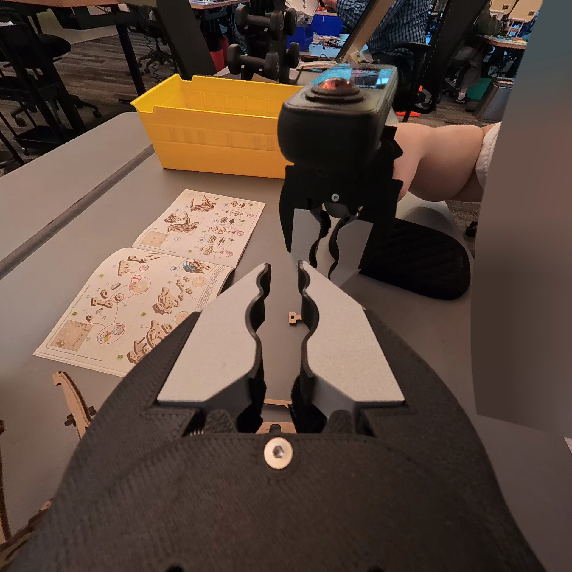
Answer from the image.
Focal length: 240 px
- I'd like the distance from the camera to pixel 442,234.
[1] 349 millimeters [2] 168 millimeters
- 1
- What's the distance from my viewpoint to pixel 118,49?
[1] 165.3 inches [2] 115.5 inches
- 1
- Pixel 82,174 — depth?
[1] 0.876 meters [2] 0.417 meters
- 2
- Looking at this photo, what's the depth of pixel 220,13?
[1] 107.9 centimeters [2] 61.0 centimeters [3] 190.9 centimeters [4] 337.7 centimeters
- 4
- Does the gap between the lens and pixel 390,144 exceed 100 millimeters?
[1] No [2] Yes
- 2
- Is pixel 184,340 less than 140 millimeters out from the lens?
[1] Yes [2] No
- 1
